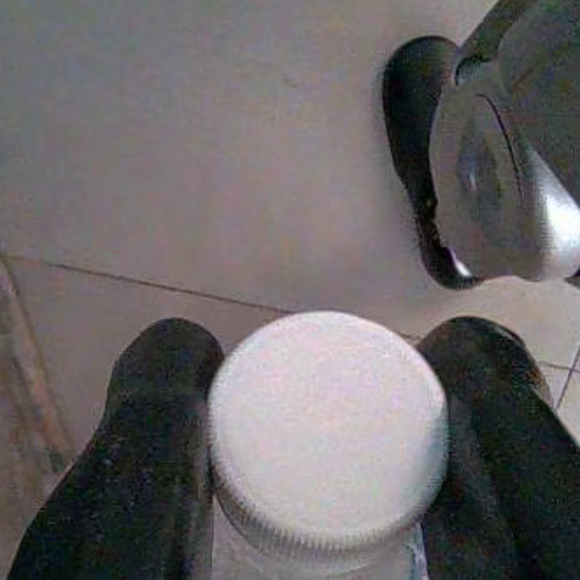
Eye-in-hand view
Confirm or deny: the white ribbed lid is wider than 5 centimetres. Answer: No.
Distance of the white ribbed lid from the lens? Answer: 8.1 centimetres.
